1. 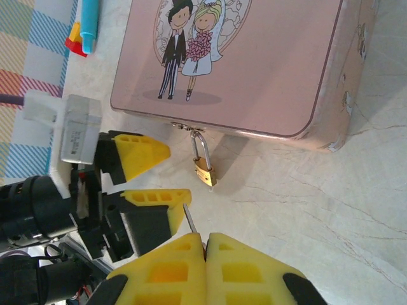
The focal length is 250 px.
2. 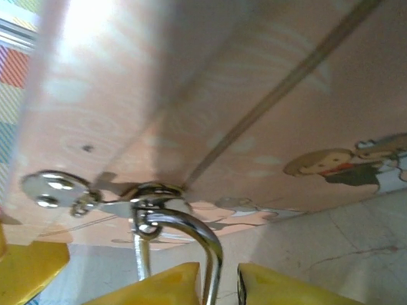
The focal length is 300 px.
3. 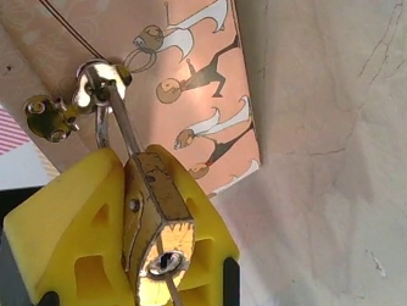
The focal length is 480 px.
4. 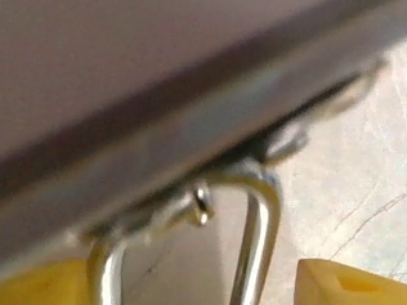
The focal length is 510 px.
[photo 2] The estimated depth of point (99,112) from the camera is 2.1 in.
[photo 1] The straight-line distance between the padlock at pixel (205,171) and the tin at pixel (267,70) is 5.5 in.
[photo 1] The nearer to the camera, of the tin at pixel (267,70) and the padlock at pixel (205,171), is the tin.
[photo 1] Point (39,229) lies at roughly 8.1 in from the camera.
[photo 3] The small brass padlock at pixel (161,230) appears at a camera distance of 4.1 in.
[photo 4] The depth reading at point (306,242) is 4.7 in.
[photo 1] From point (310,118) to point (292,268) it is 4.1 in.
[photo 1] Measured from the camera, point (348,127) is 8.2 in away.
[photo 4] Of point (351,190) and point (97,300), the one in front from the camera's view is point (97,300).
